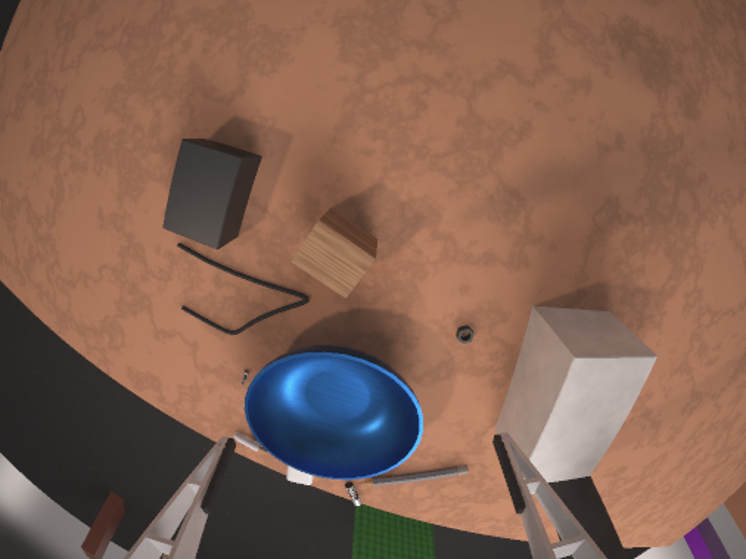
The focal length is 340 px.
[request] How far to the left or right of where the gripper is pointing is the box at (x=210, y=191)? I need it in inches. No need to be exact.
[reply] left by 4 inches
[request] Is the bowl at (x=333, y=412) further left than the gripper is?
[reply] yes
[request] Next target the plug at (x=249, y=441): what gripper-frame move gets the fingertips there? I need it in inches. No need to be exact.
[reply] left by 5 inches; down by 7 inches; forward by 6 inches
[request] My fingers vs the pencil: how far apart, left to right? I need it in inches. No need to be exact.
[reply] right by 2 inches
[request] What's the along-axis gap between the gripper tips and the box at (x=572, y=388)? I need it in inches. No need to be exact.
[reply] approx. 3 inches
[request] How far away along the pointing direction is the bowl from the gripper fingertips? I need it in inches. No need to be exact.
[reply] approx. 6 inches
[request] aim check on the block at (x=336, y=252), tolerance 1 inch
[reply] no
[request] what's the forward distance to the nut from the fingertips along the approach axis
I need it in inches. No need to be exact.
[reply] approx. 6 inches
